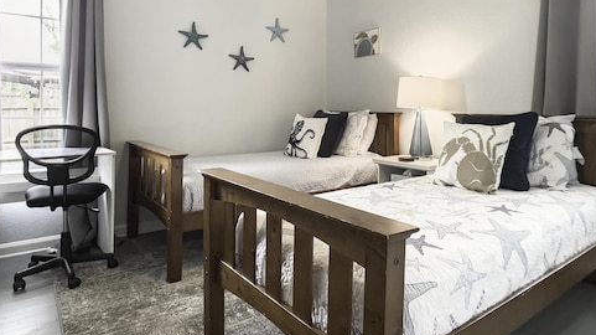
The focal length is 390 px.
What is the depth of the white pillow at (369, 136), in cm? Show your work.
Edges: (375, 113), (363, 154)
Physical size ≈ 38.0 cm
Apparent size = √((375 - 363)² + (154 - 113)²) = 43 px
Depth = focal length × physical size / apparent size = 390 × 38.0 / 43 = 344.7 cm
